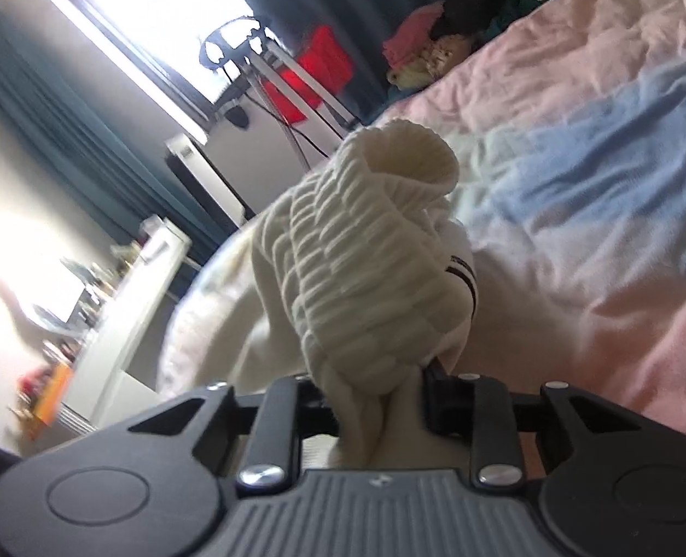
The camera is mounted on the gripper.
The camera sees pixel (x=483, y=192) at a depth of 0.4 m.
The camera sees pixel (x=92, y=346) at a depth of 1.2 m.
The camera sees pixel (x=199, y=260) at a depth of 2.1 m.
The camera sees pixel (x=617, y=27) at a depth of 0.3 m.
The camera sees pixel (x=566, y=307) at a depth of 0.2 m.
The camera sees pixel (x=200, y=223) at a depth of 1.9 m.
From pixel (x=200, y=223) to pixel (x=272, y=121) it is 0.6 m.
